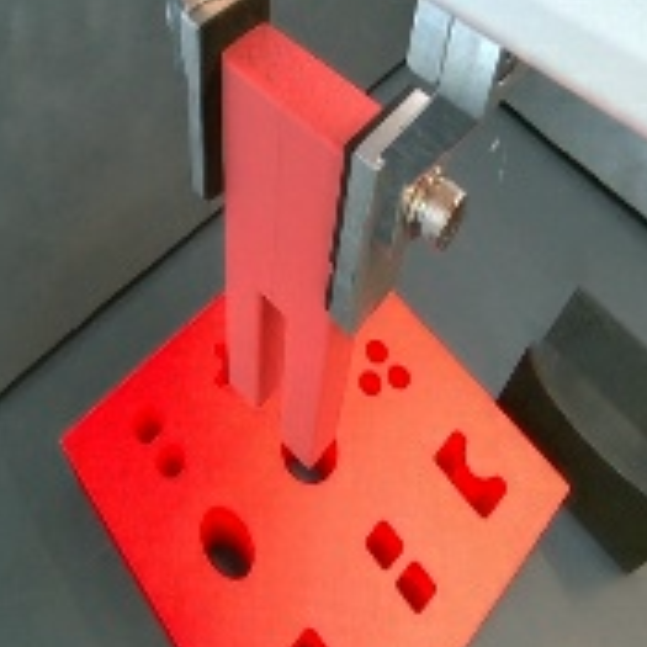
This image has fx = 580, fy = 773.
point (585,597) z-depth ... 403 mm
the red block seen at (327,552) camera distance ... 340 mm
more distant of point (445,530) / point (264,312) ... point (445,530)
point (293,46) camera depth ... 134 mm
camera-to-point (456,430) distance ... 388 mm
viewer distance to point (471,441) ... 385 mm
